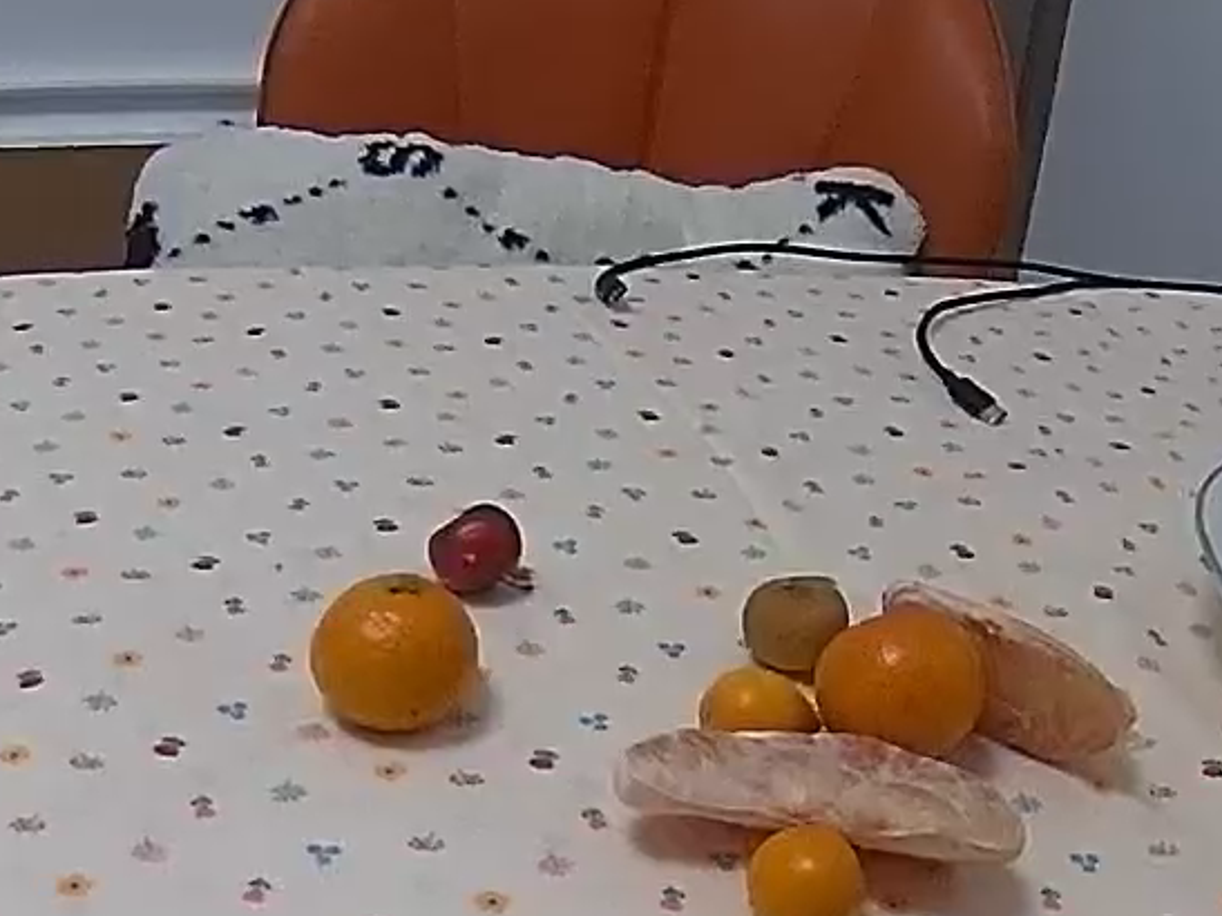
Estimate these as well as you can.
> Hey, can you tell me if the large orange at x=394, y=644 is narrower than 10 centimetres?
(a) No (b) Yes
(b)
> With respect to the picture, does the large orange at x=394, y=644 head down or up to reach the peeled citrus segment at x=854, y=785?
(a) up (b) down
(b)
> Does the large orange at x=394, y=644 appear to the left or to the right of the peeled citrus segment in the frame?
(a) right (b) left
(b)
